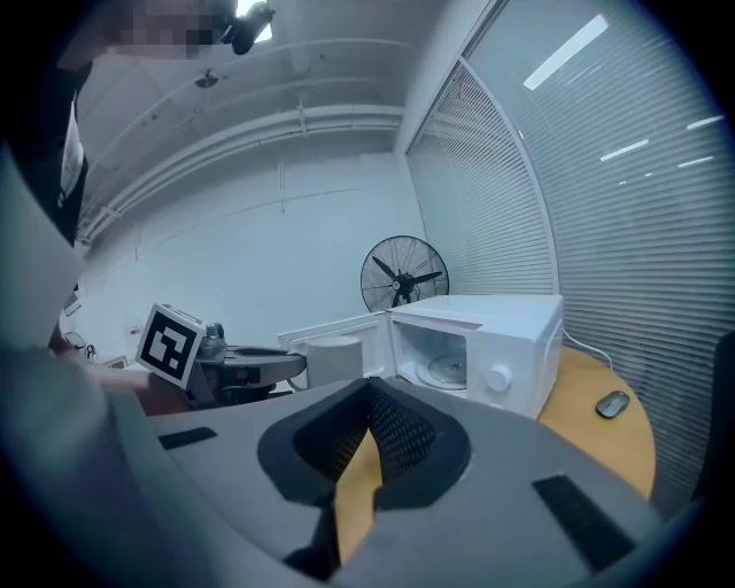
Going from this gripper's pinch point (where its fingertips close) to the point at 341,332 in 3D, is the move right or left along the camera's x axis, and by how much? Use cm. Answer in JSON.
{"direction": "left", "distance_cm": 7.6}

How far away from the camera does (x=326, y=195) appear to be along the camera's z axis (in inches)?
65.40

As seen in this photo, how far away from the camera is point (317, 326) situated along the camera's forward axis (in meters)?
0.512

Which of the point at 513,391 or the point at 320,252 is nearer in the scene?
the point at 513,391

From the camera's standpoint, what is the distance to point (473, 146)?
2.455ft

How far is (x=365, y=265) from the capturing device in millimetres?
1523

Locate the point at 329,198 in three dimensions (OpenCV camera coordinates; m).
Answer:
(-0.417, -0.998, 1.664)

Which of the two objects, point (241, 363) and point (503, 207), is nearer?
point (241, 363)

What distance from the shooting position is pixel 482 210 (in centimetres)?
85.9

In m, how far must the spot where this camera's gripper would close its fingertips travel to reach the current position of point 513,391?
0.262

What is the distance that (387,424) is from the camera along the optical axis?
82 millimetres

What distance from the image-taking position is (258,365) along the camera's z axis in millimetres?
170

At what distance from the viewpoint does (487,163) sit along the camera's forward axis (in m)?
0.712

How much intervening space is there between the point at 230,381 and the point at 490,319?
40.3 cm

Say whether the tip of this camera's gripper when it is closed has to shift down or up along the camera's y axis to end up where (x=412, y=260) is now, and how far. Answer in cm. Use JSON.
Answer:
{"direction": "up", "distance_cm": 30.9}

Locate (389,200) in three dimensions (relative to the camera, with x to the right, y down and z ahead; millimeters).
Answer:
(228, -1007, 1743)

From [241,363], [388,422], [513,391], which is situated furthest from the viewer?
[513,391]

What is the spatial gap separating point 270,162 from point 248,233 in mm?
895

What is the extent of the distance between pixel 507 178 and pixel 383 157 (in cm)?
160.5

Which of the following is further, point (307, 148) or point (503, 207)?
point (307, 148)

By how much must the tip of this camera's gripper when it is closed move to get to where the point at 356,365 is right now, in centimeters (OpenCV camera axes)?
(-0.9, 4.5, 11.6)

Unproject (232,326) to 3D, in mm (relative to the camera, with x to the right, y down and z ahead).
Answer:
(-1395, 343, 1498)

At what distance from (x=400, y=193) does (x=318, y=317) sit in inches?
62.43

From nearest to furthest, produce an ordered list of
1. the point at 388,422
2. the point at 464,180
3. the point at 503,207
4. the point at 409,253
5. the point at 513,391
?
the point at 388,422
the point at 513,391
the point at 503,207
the point at 464,180
the point at 409,253

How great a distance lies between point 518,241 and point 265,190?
7.314 ft

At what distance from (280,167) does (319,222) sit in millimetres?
866

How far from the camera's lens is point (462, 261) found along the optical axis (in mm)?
1143
